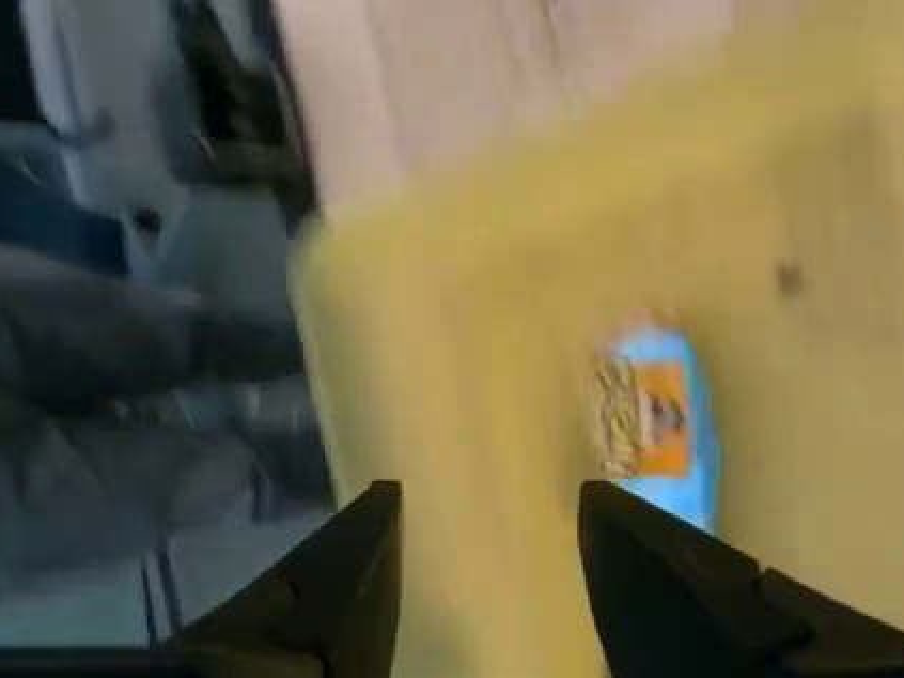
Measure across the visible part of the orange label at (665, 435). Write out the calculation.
Actual span ≈ 3.0 cm
Opposite edges: (662, 364), (667, 475)
Span in pixels = √((667 − 662)² + (475 − 364)²) = 111 px
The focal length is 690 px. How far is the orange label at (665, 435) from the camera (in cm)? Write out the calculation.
Depth = focal length × actual span ÷ span in pixels = 690 × 3.0 ÷ 111 = 18.6 cm
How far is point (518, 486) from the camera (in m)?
0.23
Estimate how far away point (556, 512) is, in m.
0.23
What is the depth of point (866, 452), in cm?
17.0
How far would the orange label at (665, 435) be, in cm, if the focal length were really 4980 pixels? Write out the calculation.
Depth = focal length × actual span ÷ span in pixels = 4980 × 3.0 ÷ 111 = 134.6 cm
